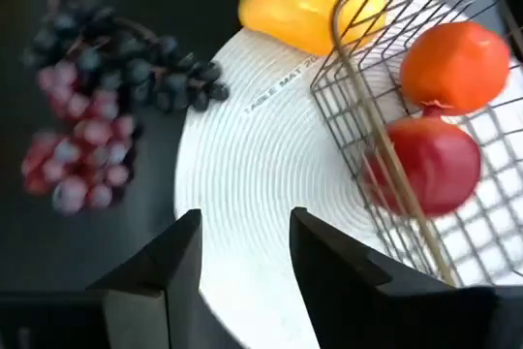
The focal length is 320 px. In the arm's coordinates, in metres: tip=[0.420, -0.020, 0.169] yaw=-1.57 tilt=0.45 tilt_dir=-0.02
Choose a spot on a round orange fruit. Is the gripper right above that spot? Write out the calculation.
Round orange fruit: pixel (454, 66)
Spot straight below the gripper: (233, 210)
Gap right in the picture ≈ 0.162 m
Gap up in the picture ≈ 0.108 m
Picture right, in the arm's axes = (cos(yaw), sin(yaw)) = (cos(-1.57), sin(-1.57)) = (0.001, -1.000)
Picture up, in the arm's axes = (-sin(yaw), cos(yaw)) = (1.000, 0.001)
Move = gap right × picture right + gap up × picture up = 0.162 × (0.001, -1.000) + 0.108 × (1.000, 0.001) = (0.108, -0.162) m
Goal = tip + move = (0.420, -0.020) + (0.108, -0.162) = (0.528, -0.182) m
Length of the move = √(0.108² + (-0.162)²) = 0.195 m
Lined up (within 0.02 m)? 0.195 ≥ 0.02, so no
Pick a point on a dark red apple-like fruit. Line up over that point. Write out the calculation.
Dark red apple-like fruit: pixel (433, 165)
Spot straight below the gripper: (233, 210)
Gap right in the picture ≈ 0.135 m
Gap up in the picture ≈ 0.033 m
Picture right, in the arm's axes = (cos(yaw), sin(yaw)) = (cos(-1.57), sin(-1.57)) = (0.001, -1.000)
Picture up, in the arm's axes = (-sin(yaw), cos(yaw)) = (1.000, 0.001)
Move = gap right × picture right + gap up × picture up = 0.135 × (0.001, -1.000) + 0.033 × (1.000, 0.001) = (0.033, -0.135) m
Goal = tip + move = (0.420, -0.020) + (0.033, -0.135) = (0.453, -0.155) m
Length of the move = √(0.033² + (-0.135)²) = 0.139 m
Already lined up (within 0.02 m)? 0.139 ≥ 0.02, so no
